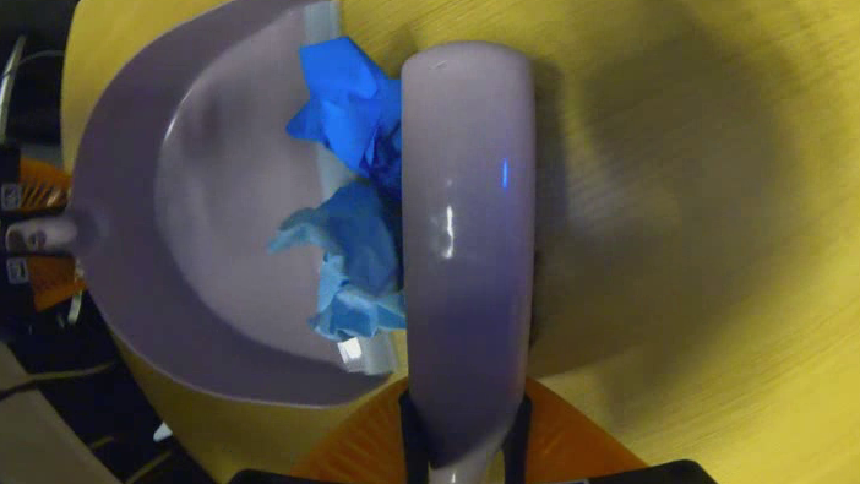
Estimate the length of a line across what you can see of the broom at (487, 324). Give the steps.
Real size ≈ 3.4 cm
Edge pixels: (407, 324), (531, 324)
Size in the image = 531 − 407 = 124 px
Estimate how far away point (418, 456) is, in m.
0.092
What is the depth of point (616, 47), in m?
0.125
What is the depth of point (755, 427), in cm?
12.5
